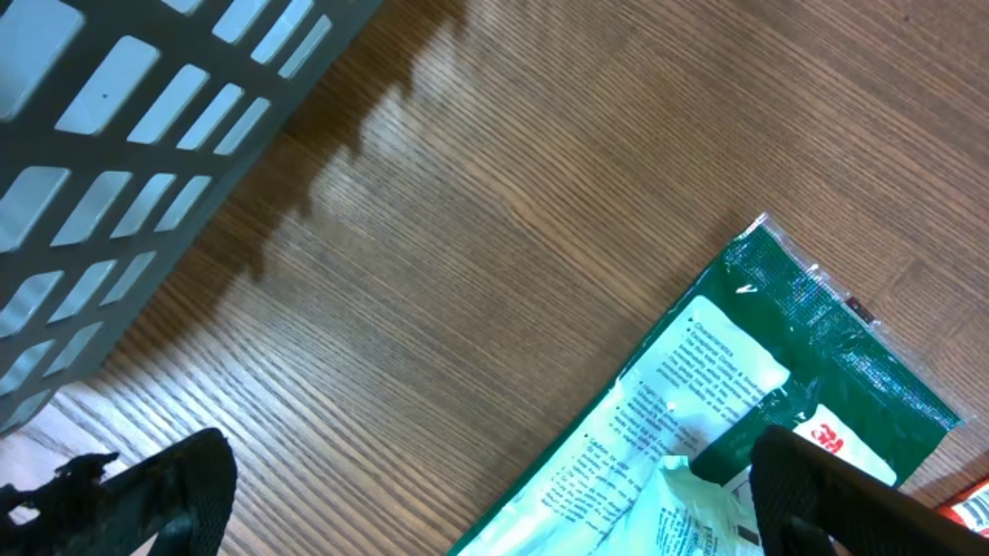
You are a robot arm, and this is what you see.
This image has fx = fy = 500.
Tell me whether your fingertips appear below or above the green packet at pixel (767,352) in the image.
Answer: Below
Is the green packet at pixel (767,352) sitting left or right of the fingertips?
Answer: Right
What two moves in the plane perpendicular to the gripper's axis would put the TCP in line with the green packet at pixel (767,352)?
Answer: Right by 12.0 cm, down by 5.5 cm
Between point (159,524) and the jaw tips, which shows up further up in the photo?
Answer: The jaw tips
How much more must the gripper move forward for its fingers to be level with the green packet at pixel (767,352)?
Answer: 11.4 cm
